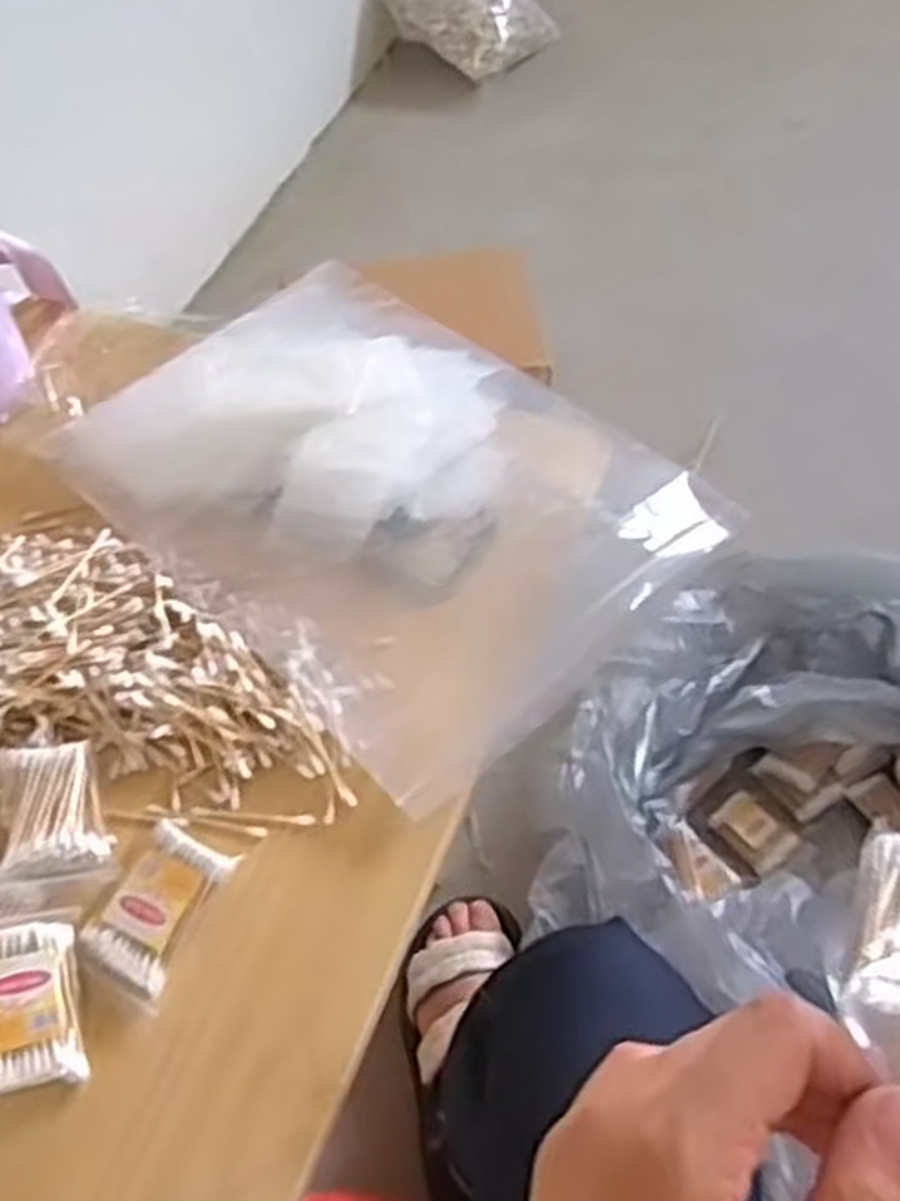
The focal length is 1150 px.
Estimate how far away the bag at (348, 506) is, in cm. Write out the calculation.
Edge pixels: (79, 321), (511, 749)
Real size: about 40.2 cm
Apparent size = sqrt((511 - 79)^2 + (749 - 321)^2) = 608 px
Distance from the camera = focal length * real size / apparent size = 1150 * 40.2 / 608 = 76.0 cm
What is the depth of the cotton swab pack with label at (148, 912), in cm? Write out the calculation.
Edge pixels: (195, 838), (111, 979)
Real size: about 8.4 cm
Apparent size = sqrt((195 - 111)^2 + (979 - 838)^2) = 164 px
Distance from the camera = focal length * real size / apparent size = 1150 * 8.4 / 164 = 58.9 cm
